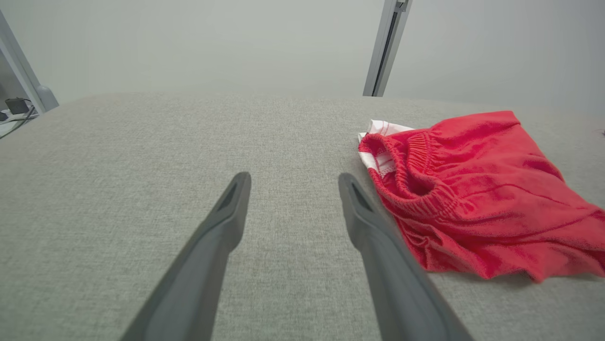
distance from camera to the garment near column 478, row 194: 14.3 cm.
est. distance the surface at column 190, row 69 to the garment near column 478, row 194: 71.4 cm.
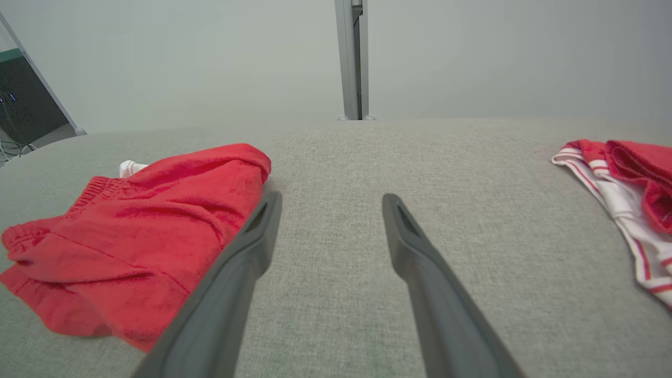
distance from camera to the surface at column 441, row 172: 24.3 cm.
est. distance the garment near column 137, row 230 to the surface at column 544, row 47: 72.6 cm.
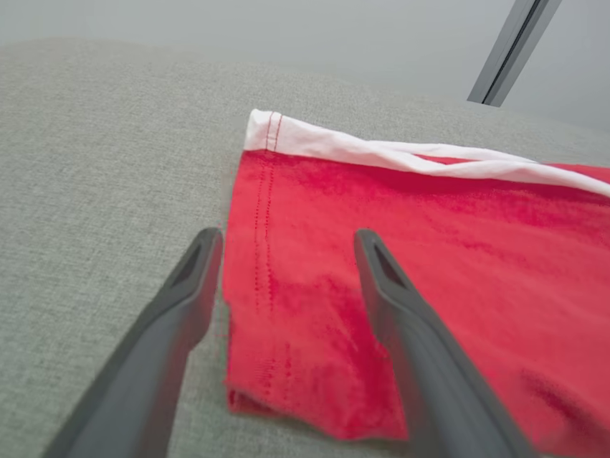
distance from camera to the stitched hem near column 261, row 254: 16.2 cm.
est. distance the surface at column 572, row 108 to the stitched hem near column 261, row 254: 72.6 cm.
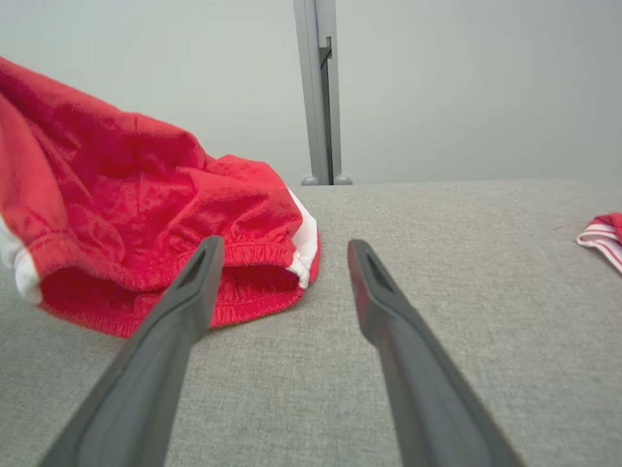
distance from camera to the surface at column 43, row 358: 19.4 cm.
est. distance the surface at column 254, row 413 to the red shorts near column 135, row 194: 15.8 cm.
